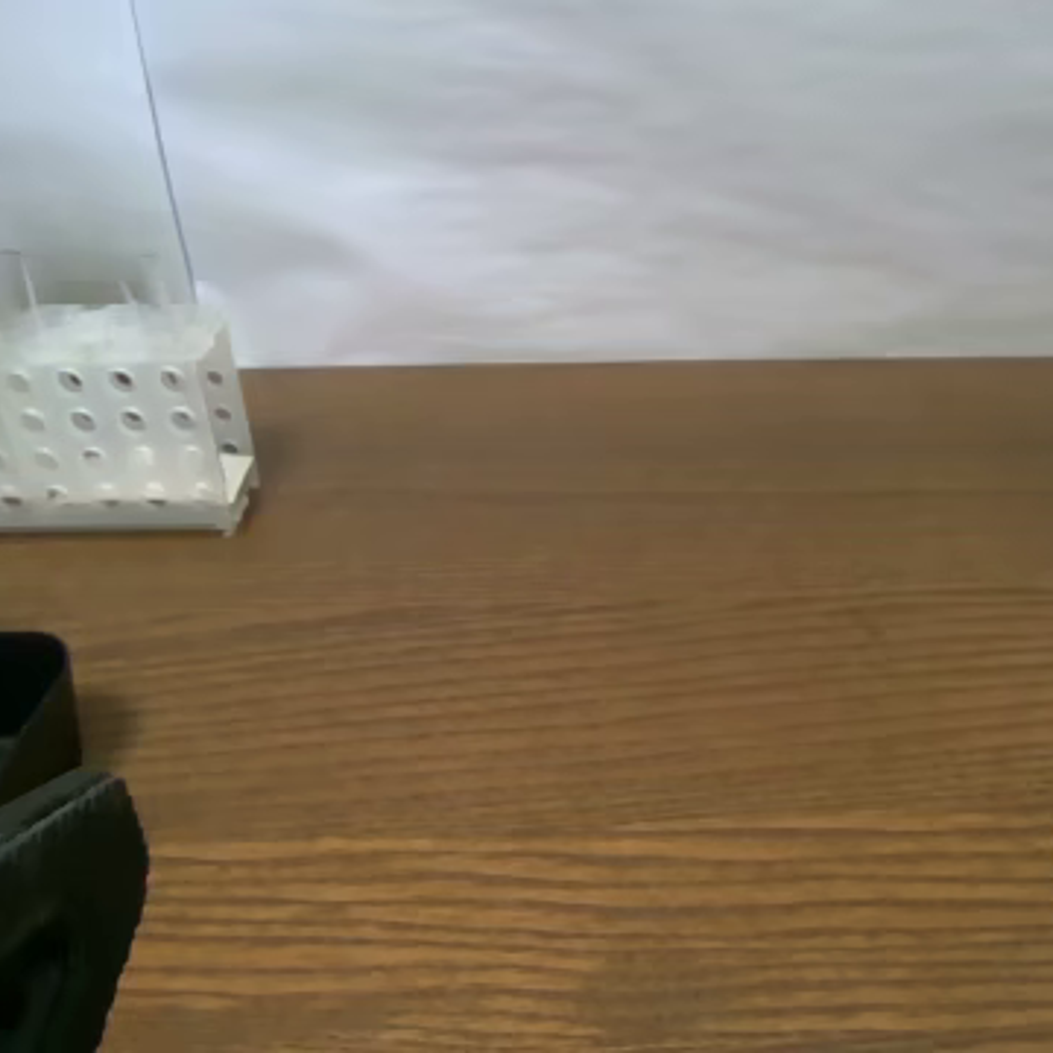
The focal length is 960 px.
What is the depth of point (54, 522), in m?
0.448
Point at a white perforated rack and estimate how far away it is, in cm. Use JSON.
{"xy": [51, 419], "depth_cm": 42.1}
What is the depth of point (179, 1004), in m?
0.254
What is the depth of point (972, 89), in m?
0.552
